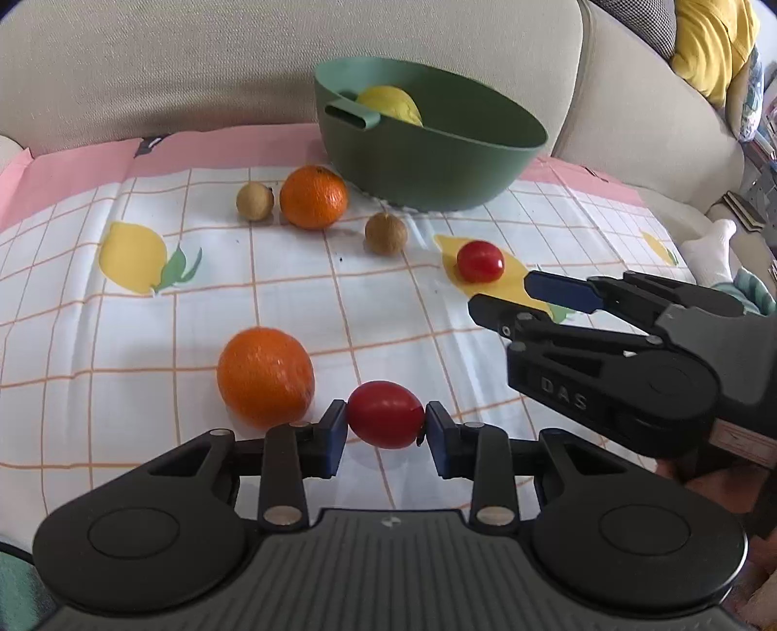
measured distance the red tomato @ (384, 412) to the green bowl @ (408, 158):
15.5 cm
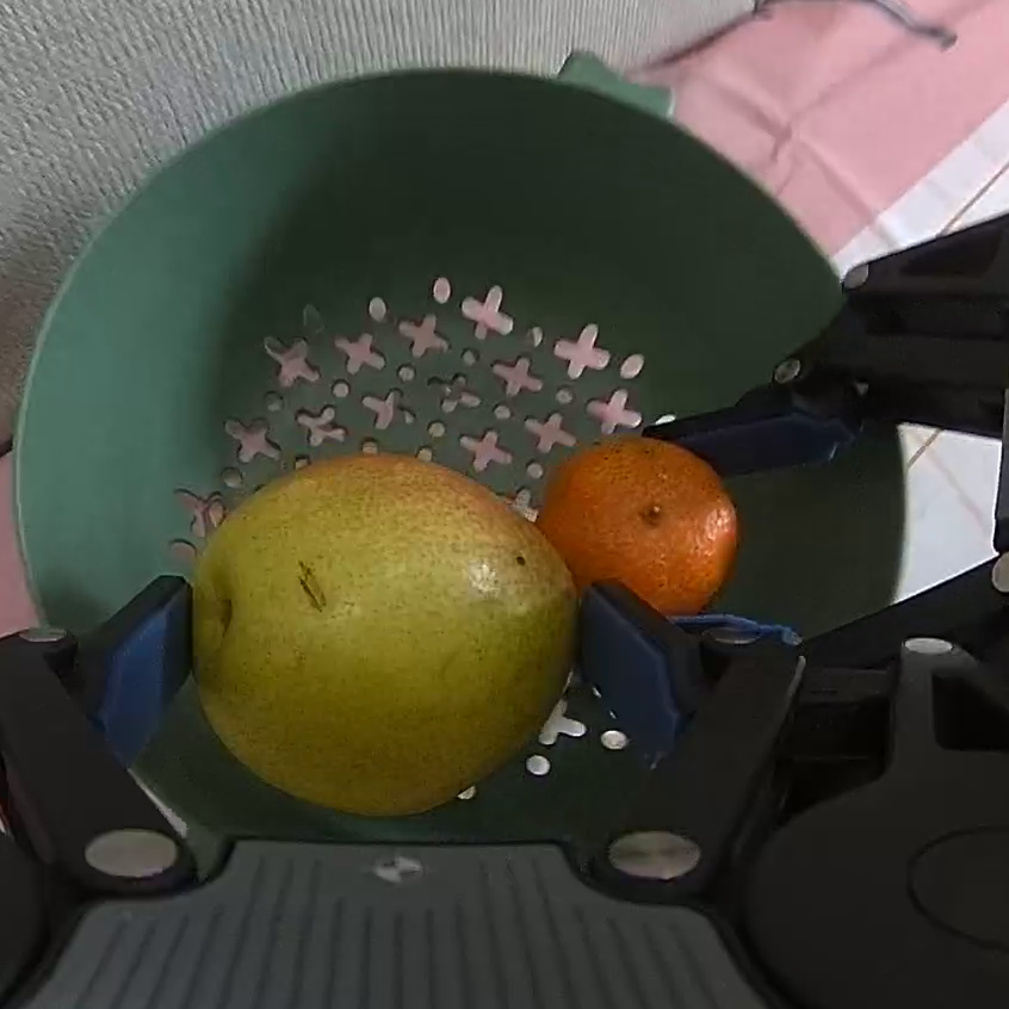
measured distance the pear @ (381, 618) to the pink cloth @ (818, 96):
30.2 cm
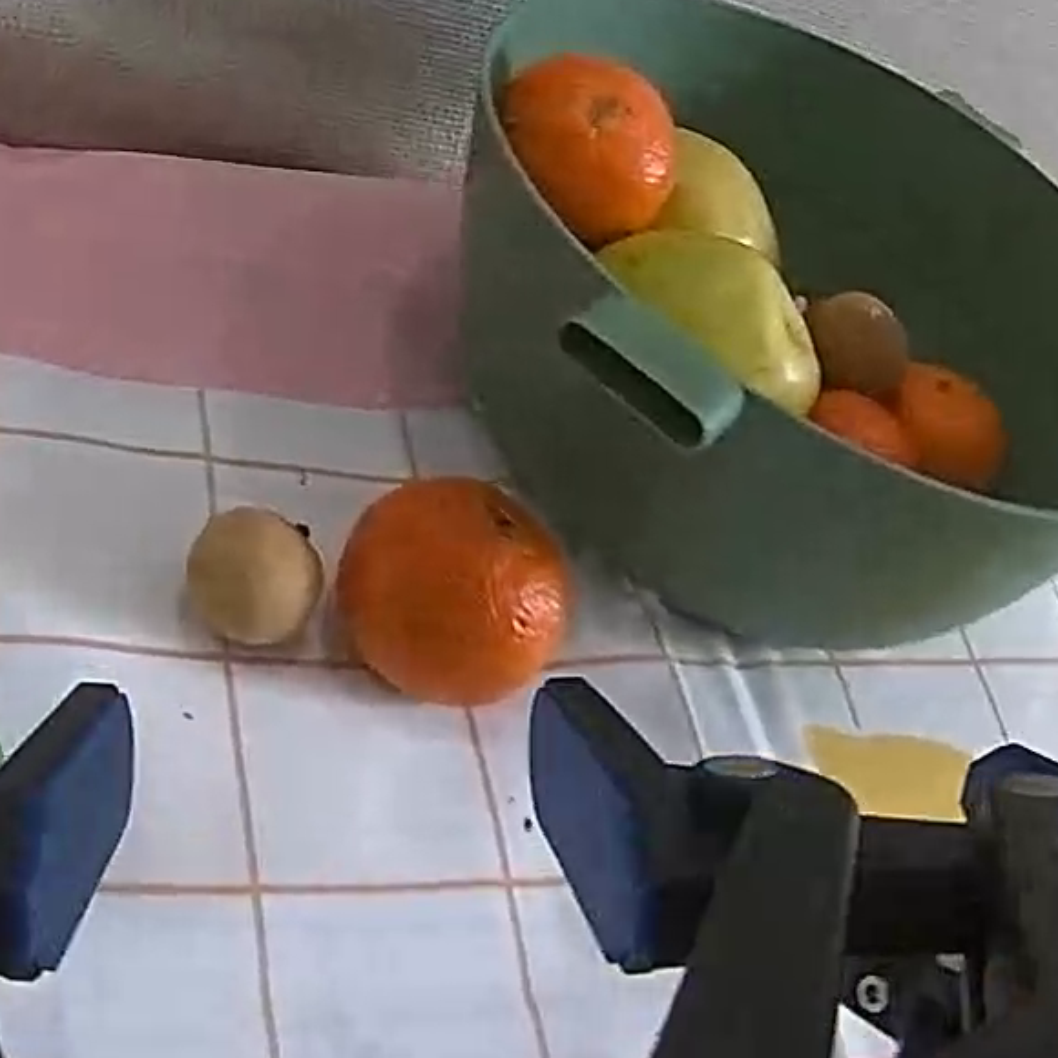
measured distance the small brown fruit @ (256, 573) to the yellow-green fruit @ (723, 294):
11.6 cm
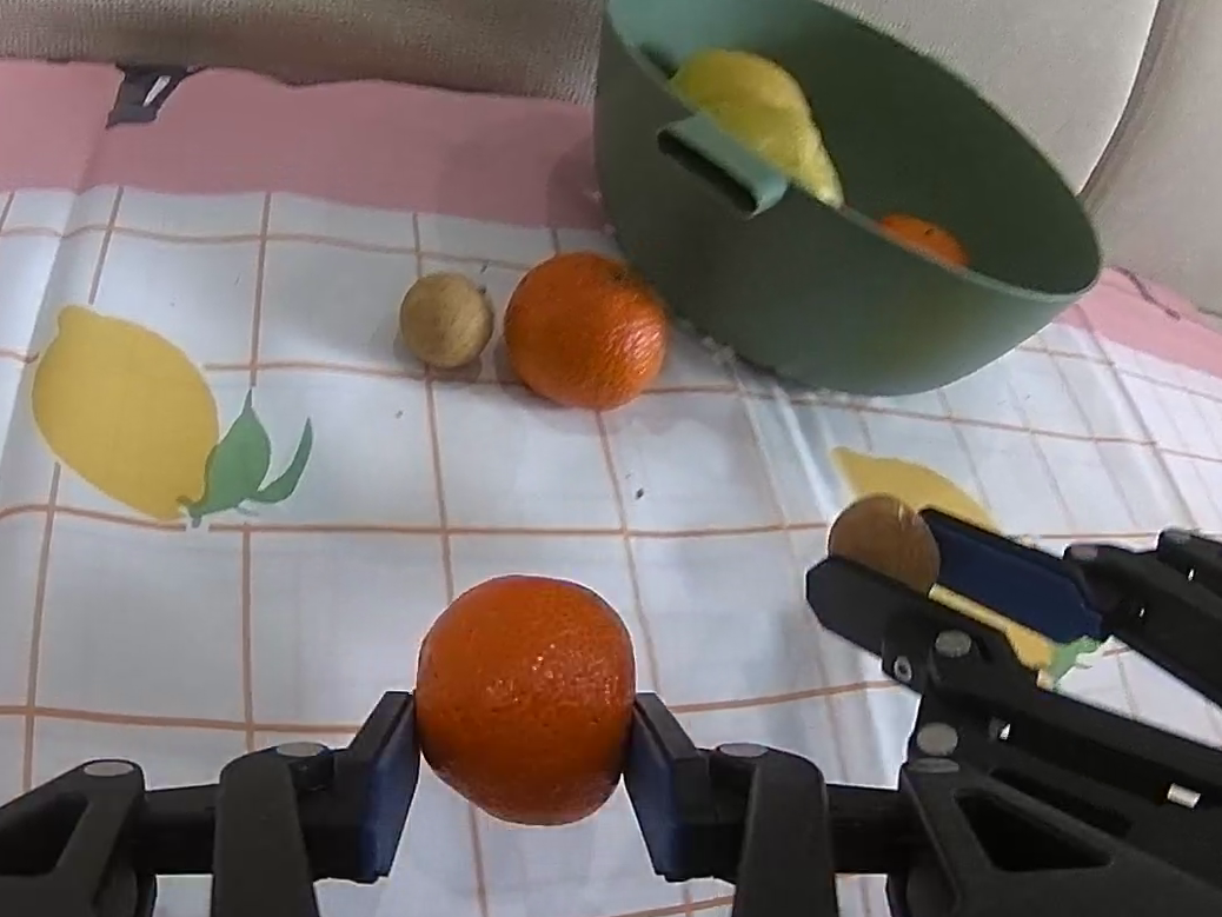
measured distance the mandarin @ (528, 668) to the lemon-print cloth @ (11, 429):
14.8 cm
